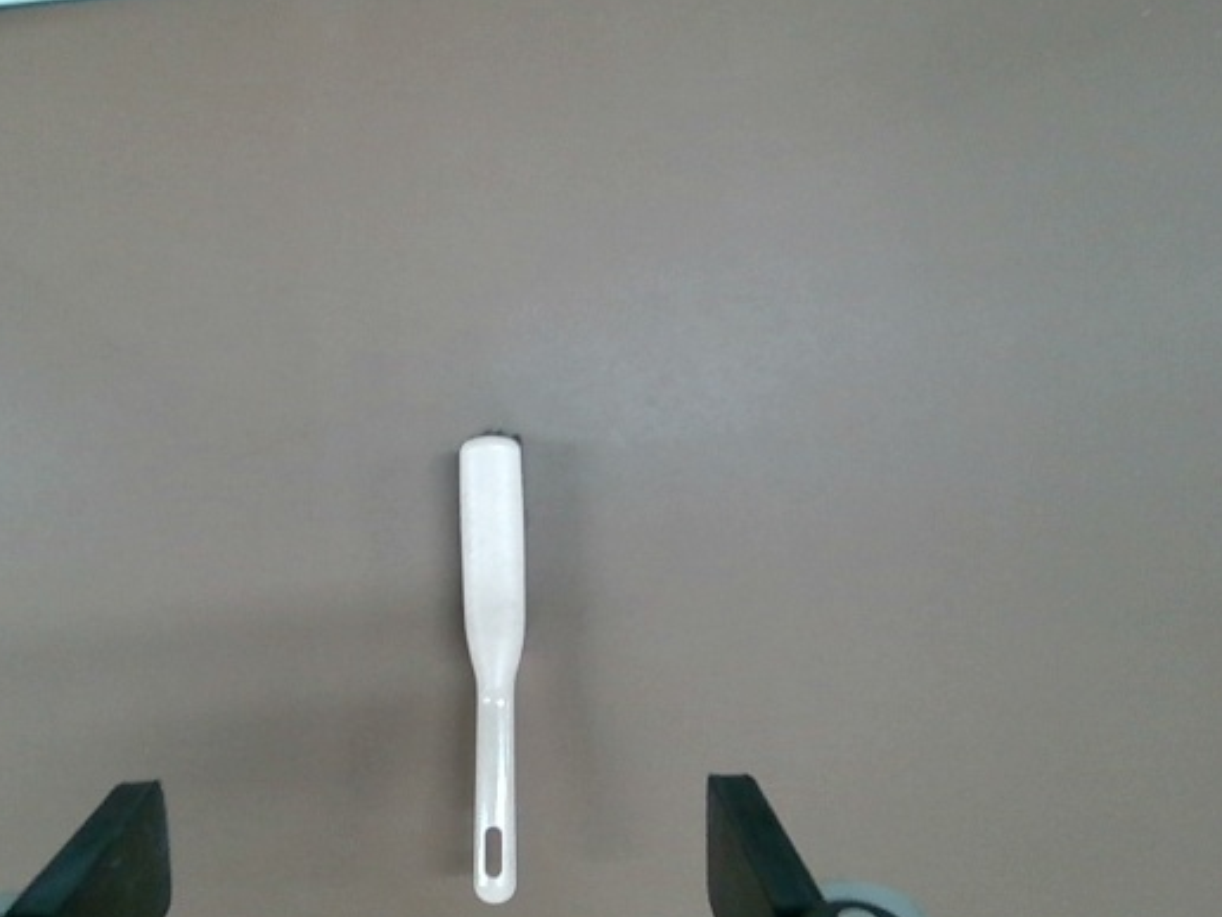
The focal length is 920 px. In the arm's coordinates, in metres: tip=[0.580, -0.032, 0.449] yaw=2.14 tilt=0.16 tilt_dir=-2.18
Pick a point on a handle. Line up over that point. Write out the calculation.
Handle: at (496, 875)
Where the gripper would land: (517, 572)
Gap right in the image ≈ -0.015 m
Gap up in the image ≈ -0.186 m
Image right, in the arm's axes = (cos(yaw), sin(yaw)) = (cos(2.14), sin(2.14)) = (-0.539, 0.842)
Image up, in the arm's axes = (-sin(yaw), cos(yaw)) = (-0.842, -0.539)
Move = gap right × image right + gap up × image up = -0.015 × (-0.539, 0.842) + (-0.186) × (-0.842, -0.539) = (0.165, 0.088) m
Goal = tip + move = (0.580, -0.032) + (0.165, 0.088) = (0.745, 0.056) m
Distance to move = √(0.165² + 0.088²) = 0.187 m
Already lined up (within 0.02 m)? 0.187 ≥ 0.02, so no
